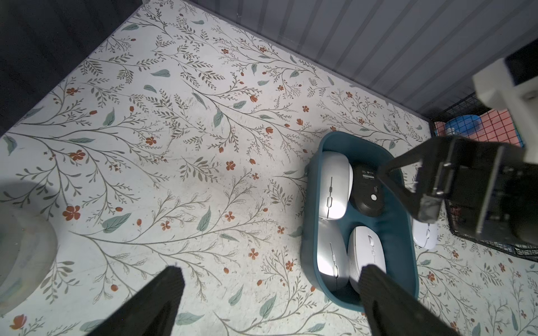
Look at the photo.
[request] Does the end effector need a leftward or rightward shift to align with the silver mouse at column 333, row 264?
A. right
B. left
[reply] A
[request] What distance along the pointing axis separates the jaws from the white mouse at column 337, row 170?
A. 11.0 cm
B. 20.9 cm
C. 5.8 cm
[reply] B
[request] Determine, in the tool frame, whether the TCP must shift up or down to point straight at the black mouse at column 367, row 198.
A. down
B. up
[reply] A
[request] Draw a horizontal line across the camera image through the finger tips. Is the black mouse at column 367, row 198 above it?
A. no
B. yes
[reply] B
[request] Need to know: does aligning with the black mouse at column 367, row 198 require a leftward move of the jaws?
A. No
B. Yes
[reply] A
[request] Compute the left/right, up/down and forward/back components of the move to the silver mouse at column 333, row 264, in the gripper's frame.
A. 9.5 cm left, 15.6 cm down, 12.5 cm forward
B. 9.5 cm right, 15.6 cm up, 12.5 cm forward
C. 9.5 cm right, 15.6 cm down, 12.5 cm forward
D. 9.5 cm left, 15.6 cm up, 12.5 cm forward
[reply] C
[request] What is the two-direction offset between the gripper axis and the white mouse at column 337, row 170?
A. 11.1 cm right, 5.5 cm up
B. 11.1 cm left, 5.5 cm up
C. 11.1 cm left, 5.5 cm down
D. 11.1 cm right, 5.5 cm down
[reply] D
